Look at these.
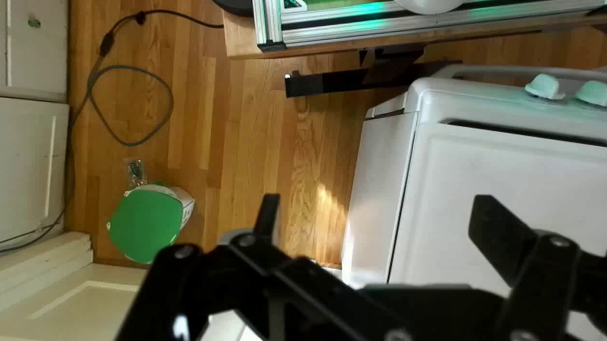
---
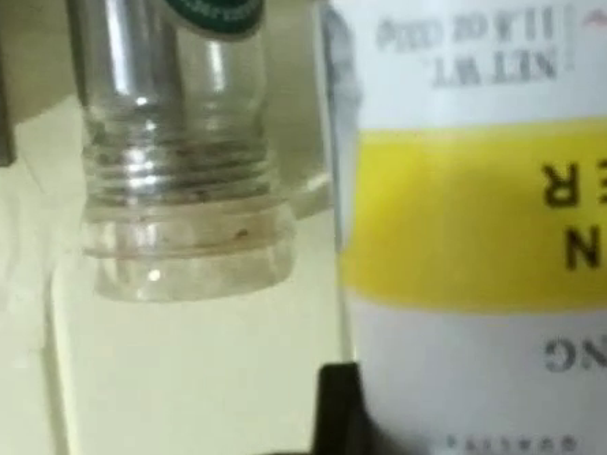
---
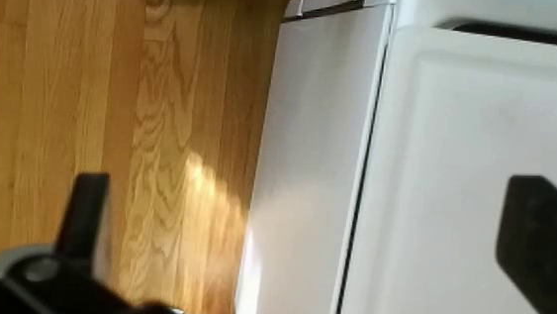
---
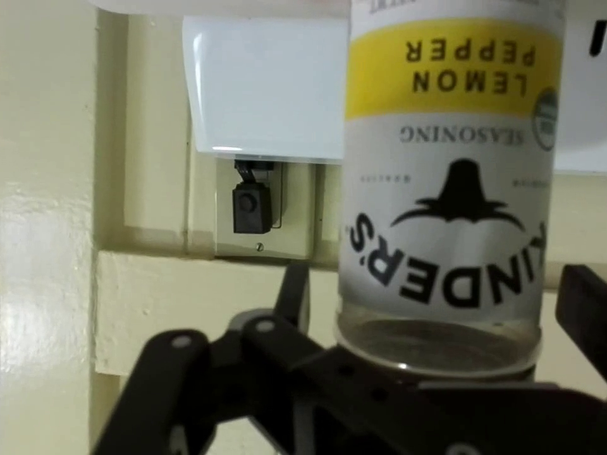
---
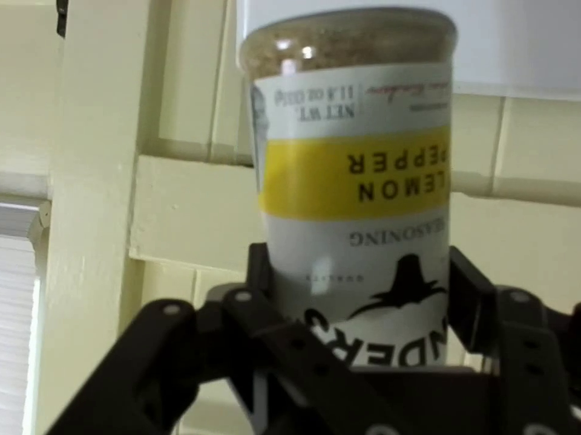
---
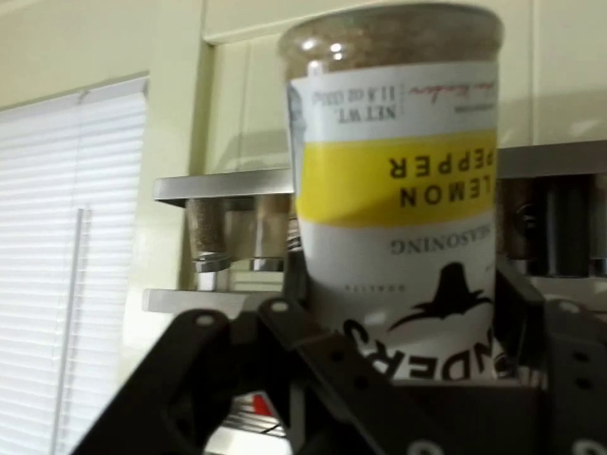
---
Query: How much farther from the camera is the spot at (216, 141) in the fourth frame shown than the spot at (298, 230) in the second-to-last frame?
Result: 17 centimetres
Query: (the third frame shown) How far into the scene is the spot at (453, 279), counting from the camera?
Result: 45 centimetres
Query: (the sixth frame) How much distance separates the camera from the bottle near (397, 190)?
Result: 12 centimetres
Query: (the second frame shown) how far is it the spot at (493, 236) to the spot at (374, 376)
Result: 3 centimetres
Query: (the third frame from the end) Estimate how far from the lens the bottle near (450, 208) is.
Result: 12 centimetres
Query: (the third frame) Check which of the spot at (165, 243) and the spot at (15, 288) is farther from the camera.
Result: the spot at (165, 243)
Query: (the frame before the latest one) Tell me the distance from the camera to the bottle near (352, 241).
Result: 13 centimetres
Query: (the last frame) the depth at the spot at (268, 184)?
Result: 45 centimetres
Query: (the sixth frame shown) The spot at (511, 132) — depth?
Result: 46 centimetres
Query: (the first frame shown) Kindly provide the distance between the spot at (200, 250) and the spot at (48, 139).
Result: 147 centimetres
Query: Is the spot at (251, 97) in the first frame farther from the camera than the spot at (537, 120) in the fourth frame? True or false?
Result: true
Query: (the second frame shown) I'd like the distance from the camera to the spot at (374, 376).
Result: 14 centimetres
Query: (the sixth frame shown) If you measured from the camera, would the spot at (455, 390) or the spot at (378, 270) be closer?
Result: the spot at (455, 390)
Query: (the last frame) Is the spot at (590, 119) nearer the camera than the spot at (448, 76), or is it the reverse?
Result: the spot at (448, 76)
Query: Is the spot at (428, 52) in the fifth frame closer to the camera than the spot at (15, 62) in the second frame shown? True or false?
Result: true
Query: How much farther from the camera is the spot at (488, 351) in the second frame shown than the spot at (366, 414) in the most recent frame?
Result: 5 centimetres
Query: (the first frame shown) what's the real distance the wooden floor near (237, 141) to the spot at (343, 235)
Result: 55 centimetres
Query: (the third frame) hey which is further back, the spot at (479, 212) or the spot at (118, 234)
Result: the spot at (118, 234)
